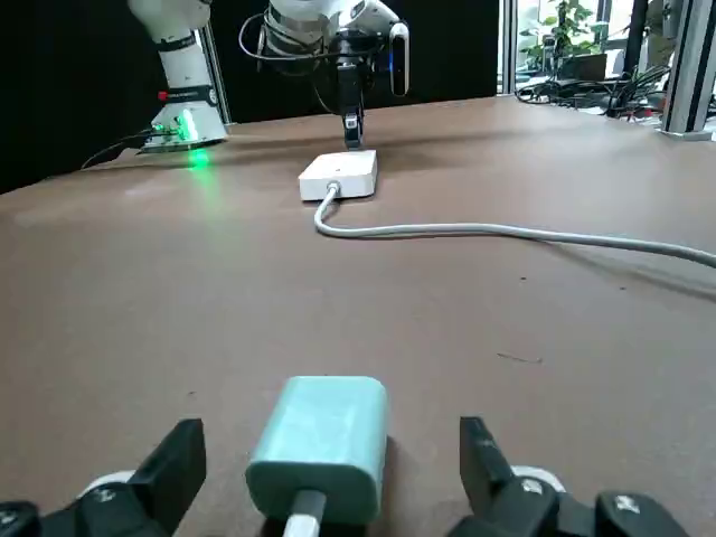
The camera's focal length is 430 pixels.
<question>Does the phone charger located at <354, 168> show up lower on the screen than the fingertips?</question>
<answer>No.</answer>
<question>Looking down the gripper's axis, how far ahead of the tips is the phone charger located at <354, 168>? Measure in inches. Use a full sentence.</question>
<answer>In the pointing direction, the distance still to close between the jaws and the phone charger located at <354, 168> is 15.2 in.</answer>
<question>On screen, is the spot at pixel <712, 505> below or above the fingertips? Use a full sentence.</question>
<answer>In the image, the spot at pixel <712, 505> is below the fingertips.</answer>
